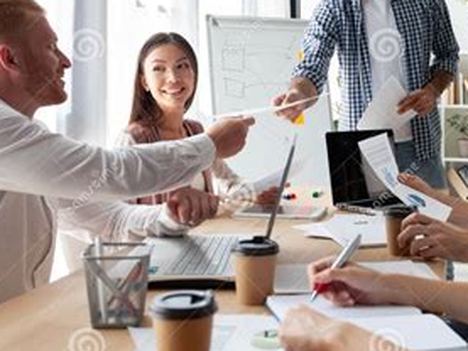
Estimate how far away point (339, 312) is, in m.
0.983
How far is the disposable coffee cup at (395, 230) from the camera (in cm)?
133.6
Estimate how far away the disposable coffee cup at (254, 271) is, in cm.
103.8
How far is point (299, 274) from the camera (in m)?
1.199
